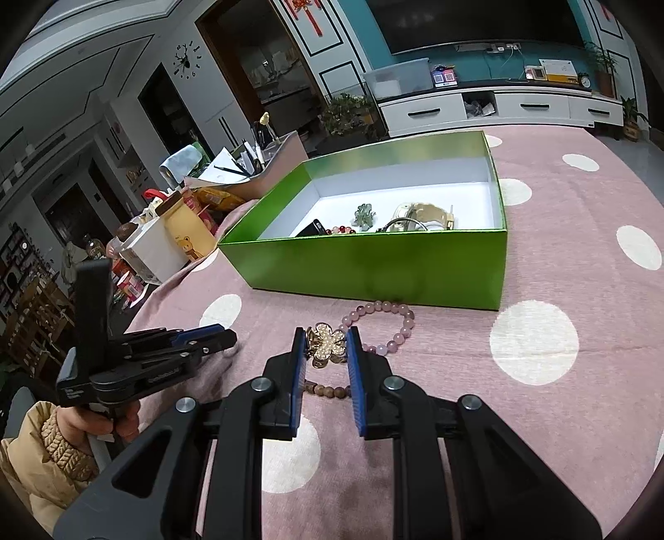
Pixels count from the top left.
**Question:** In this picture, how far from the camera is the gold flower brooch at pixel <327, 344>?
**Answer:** Maybe 129 millimeters.

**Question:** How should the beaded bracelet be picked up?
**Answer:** Gently, without pulling on the beads.

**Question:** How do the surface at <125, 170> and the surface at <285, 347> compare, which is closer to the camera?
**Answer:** It's the surface at <285, 347>.

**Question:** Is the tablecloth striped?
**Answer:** No, it is pink with white dots.

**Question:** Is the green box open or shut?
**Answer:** Open, with no lid on.

